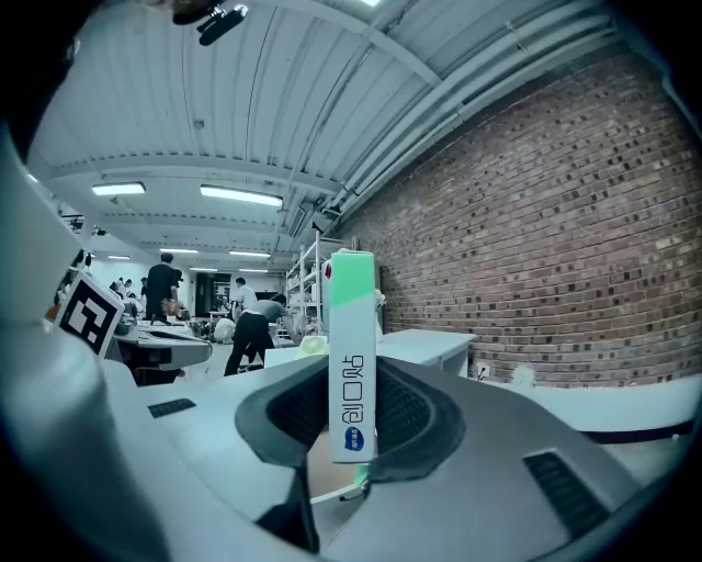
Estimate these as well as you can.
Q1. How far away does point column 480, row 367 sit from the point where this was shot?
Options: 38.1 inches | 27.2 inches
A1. 38.1 inches

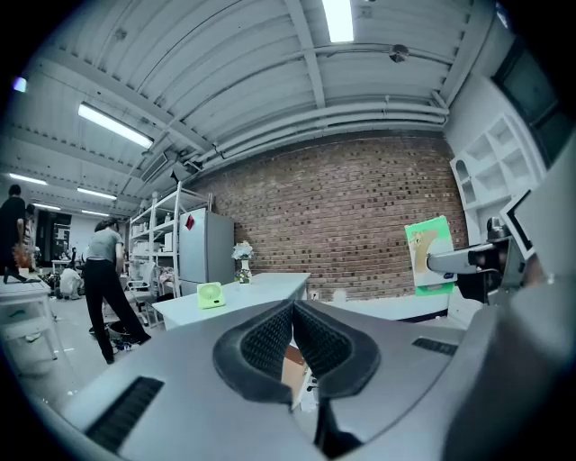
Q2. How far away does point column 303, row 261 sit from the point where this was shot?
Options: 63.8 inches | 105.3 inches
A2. 63.8 inches

